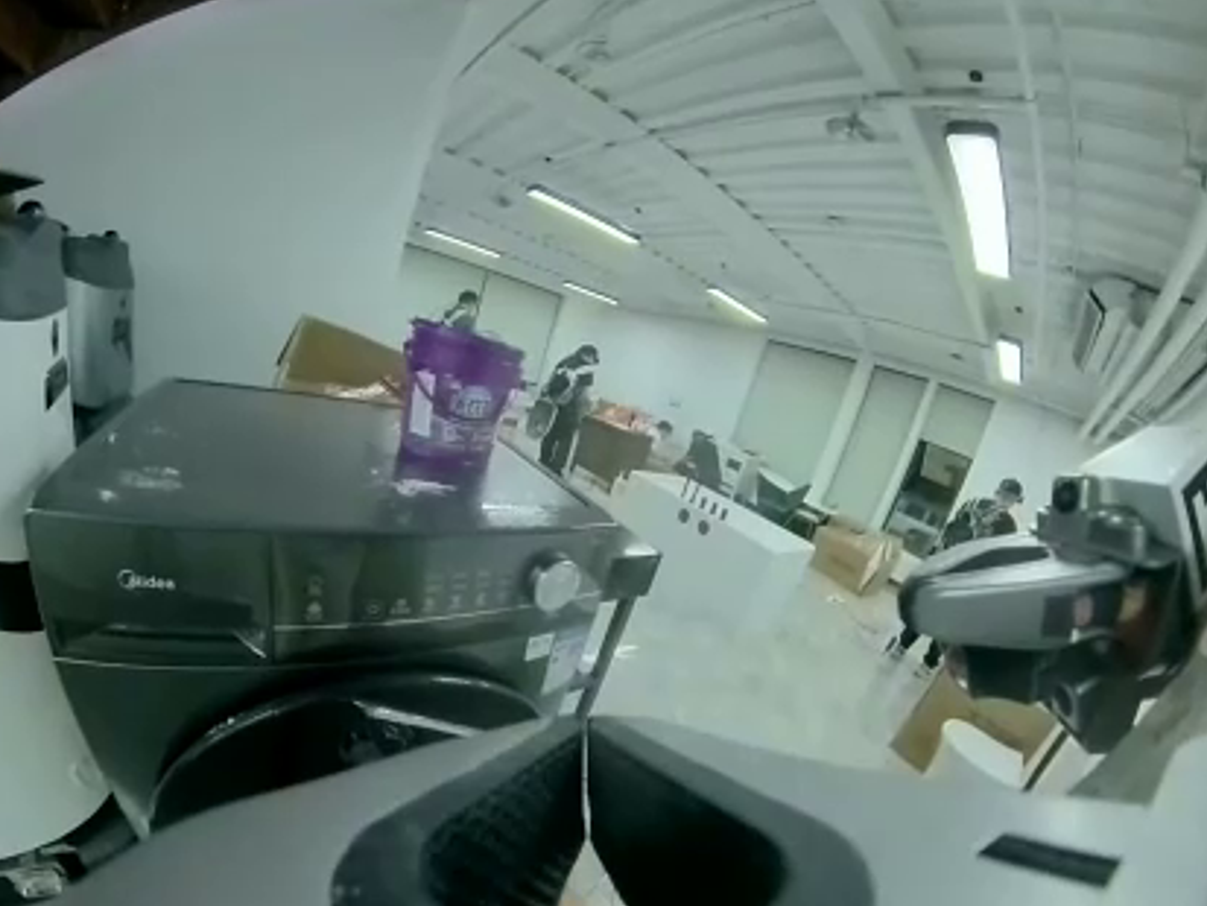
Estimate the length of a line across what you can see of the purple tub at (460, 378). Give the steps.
Actual size ≈ 13.4 cm
Edges: (407, 390), (500, 417)
Apparent size = √((500 - 407)² + (417 - 390)²) = 97 px
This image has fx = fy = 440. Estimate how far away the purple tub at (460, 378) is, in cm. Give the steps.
Depth = focal length × actual size / apparent size = 440 × 13.4 / 97 = 60.8 cm
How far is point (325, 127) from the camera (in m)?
1.185
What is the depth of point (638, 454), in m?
4.744
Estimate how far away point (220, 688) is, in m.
0.319
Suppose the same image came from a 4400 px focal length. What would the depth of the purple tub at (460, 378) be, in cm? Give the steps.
Depth = focal length × actual size / apparent size = 4400 × 13.4 / 97 = 607.8 cm
